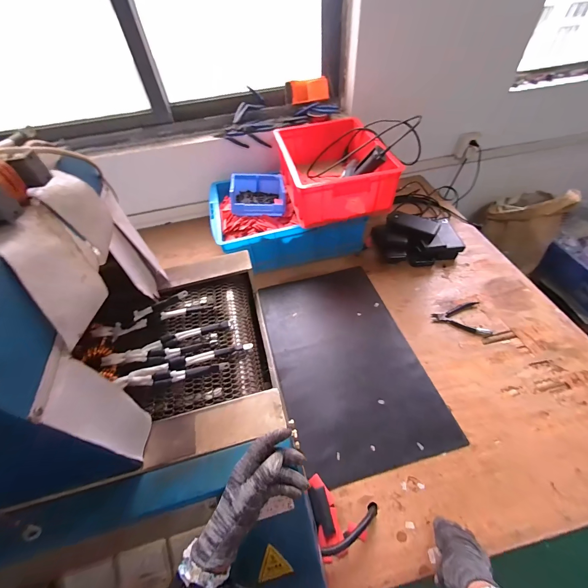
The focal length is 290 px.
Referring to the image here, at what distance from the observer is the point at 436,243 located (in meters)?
0.91

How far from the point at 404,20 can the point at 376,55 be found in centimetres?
12.4

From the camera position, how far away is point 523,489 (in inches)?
21.52

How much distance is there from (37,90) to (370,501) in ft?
5.39

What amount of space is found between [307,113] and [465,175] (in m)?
0.74

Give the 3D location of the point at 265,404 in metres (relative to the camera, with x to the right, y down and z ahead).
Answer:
(-0.046, 0.181, 0.467)

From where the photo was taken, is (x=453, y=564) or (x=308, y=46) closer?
(x=453, y=564)

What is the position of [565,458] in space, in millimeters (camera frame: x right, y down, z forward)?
(541, 329, 569)

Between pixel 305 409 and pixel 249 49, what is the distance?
1138mm

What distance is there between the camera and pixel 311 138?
99.5 cm

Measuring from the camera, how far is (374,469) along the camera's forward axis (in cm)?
58.6

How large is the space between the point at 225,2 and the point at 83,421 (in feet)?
3.83

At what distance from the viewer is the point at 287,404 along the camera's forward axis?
2.239 feet

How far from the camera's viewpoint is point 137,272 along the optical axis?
563mm

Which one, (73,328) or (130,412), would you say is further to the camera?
(130,412)

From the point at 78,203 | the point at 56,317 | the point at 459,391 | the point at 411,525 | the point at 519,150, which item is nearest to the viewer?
the point at 56,317

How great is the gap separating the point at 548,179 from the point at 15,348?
8.300ft

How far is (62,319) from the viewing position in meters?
0.31

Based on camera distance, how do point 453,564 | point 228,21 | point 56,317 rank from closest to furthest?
point 56,317
point 453,564
point 228,21

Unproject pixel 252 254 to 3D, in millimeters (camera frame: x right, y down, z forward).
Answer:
(-127, -122, 881)

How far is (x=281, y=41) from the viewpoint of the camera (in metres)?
0.95

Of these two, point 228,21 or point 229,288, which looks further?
point 228,21

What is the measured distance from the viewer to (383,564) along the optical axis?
1.632 feet
